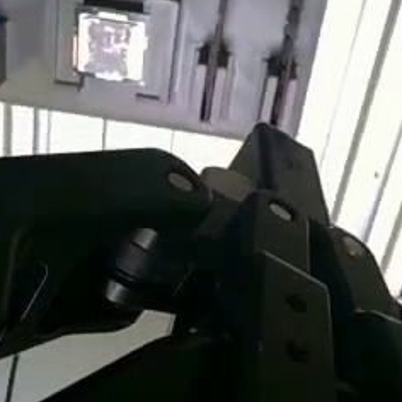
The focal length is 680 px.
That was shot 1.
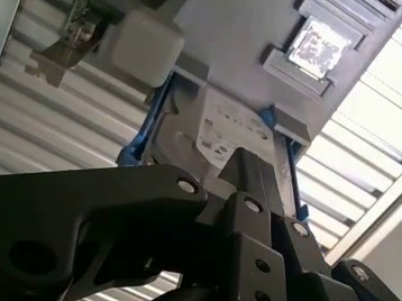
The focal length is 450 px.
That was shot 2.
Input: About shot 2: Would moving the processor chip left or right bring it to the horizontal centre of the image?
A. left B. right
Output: A.
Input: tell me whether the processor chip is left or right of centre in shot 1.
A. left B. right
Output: A.
